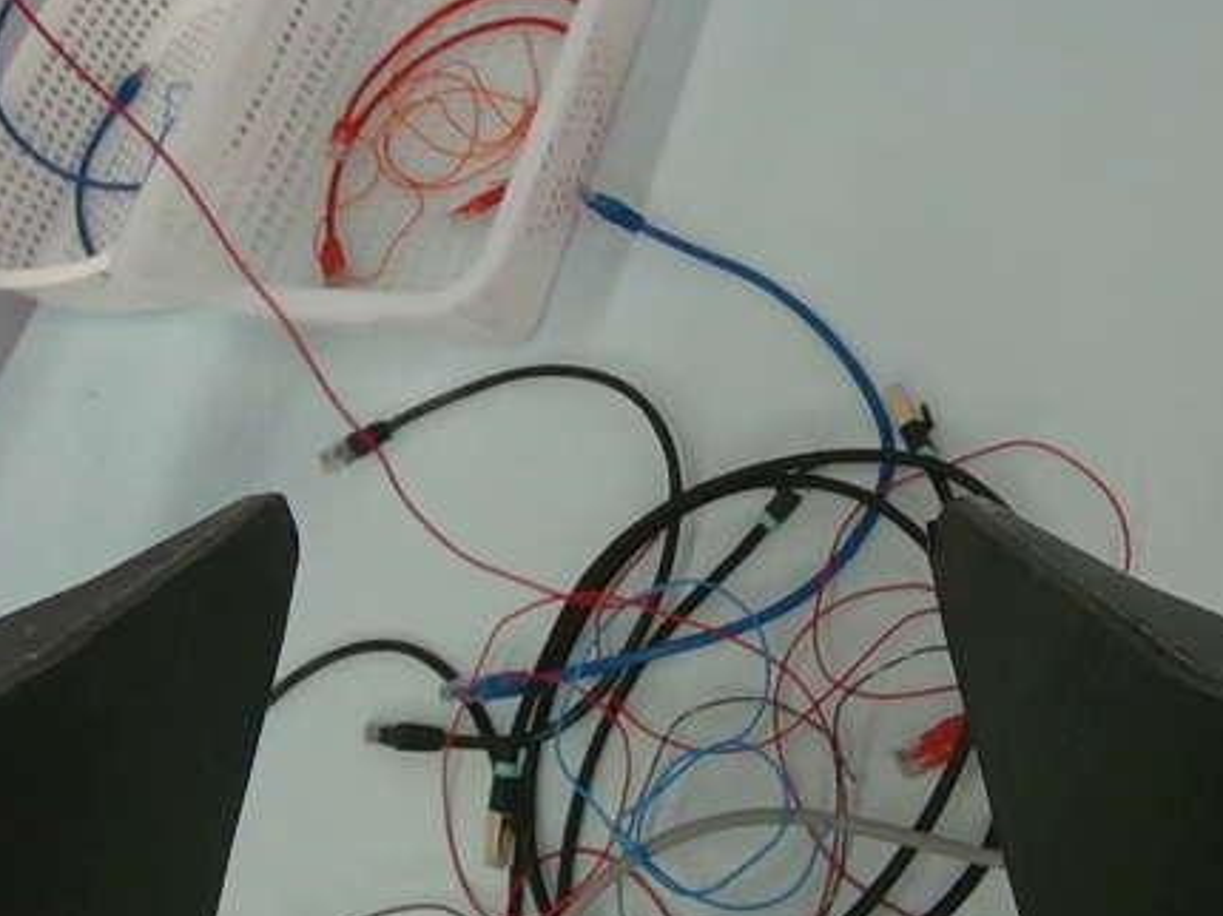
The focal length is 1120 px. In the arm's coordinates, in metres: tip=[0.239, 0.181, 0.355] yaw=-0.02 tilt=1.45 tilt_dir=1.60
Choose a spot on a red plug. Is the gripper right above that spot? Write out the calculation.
Red plug: at (937, 743)
Where the gripper would land: (982, 873)
Offset right in the image ≈ -0.007 m
Offset up in the image ≈ 0.046 m
Image right, in the arm's axes = (cos(yaw), sin(yaw)) = (cos(-0.02), sin(-0.02)) = (1.000, -0.020)
Image up, in the arm's axes = (-sin(yaw), cos(yaw)) = (0.020, 1.000)
Move = offset right * image right + offset up * image up = -0.007 * (1.000, -0.020) + 0.046 * (0.020, 1.000) = (-0.006, 0.046) m
Goal = tip + move = (0.239, 0.181) + (-0.006, 0.046) = (0.233, 0.227) m
Length of the move = sqrt((-0.006)^2 + 0.046^2) = 0.046 m
Lined up (within 0.02 m)? 0.046 >= 0.02, so no
